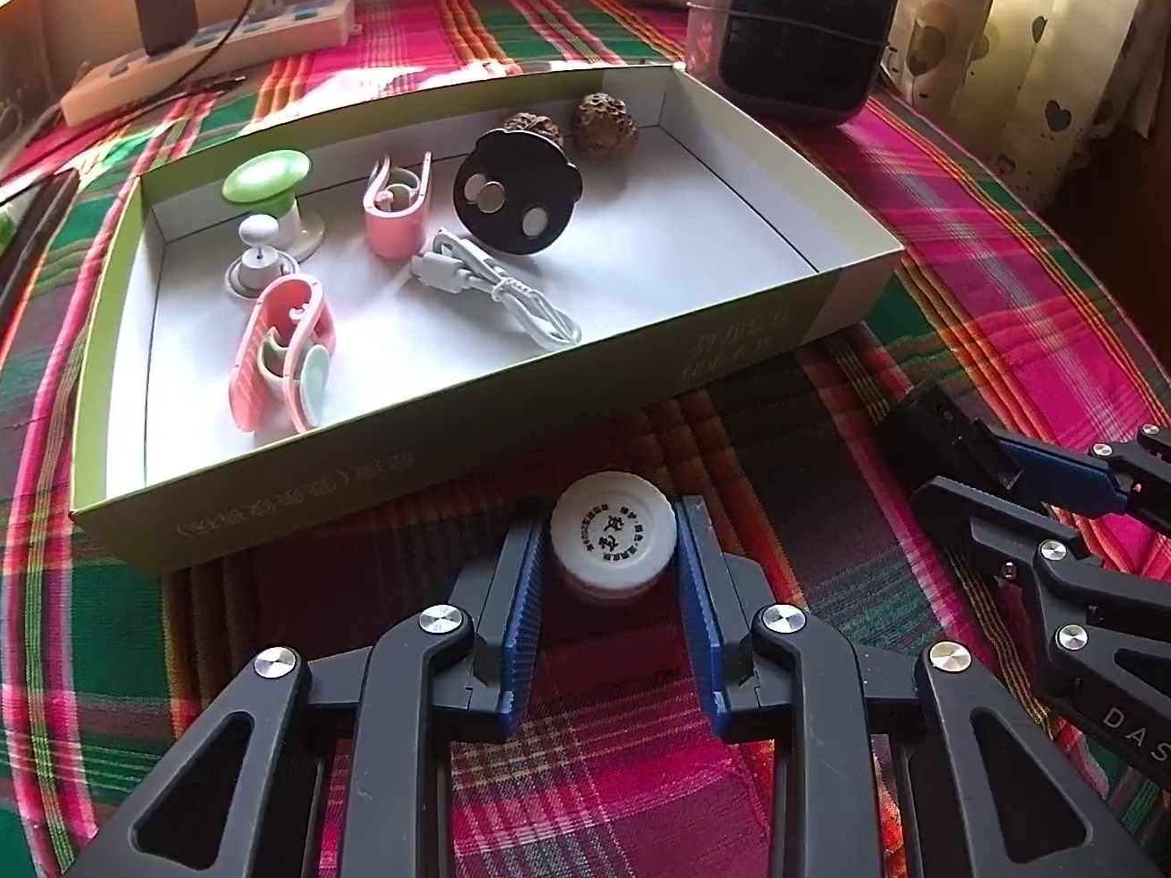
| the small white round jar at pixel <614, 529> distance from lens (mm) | 111 |
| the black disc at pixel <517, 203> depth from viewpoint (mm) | 176 |
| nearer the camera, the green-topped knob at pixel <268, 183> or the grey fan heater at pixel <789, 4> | green-topped knob |
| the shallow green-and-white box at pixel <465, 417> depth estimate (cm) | 11 |
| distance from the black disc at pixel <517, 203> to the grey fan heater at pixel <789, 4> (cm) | 19 |
